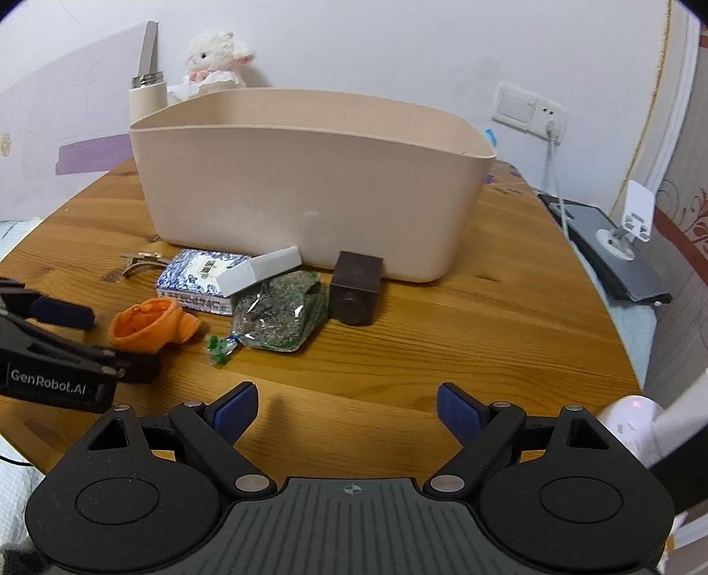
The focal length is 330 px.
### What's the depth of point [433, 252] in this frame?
about 9 inches

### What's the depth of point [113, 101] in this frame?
about 20 inches

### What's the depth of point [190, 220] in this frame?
about 9 inches

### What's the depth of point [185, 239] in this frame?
about 10 inches

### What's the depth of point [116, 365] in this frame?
about 5 inches

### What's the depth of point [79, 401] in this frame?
about 4 inches

